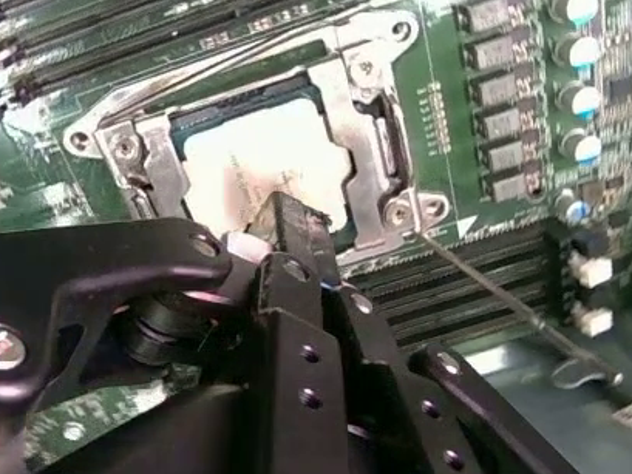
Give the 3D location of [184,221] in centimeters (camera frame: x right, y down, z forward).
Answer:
(-2.6, -0.3, 11.9)

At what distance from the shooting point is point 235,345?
4.14 inches

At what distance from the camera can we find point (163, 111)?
16.9cm

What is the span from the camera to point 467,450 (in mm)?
91

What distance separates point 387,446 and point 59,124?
13.1 centimetres

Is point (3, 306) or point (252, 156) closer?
point (3, 306)

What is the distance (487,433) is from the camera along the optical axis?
0.354ft

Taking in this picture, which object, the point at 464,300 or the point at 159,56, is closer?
the point at 159,56

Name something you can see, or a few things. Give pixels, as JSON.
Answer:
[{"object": "thin wire lever", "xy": [496, 292]}]

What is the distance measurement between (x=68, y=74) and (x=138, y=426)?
0.12 m

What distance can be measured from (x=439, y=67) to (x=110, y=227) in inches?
4.48

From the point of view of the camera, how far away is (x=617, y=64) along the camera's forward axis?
0.19m

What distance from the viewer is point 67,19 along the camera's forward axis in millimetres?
155

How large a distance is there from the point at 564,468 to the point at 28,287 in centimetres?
9.0

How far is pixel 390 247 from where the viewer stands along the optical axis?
20.3 centimetres

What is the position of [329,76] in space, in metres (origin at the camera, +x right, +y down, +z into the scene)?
(0.003, -0.043, 0.166)

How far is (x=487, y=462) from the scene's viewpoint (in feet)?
0.35

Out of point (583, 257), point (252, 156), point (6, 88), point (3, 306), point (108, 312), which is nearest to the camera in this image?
point (3, 306)
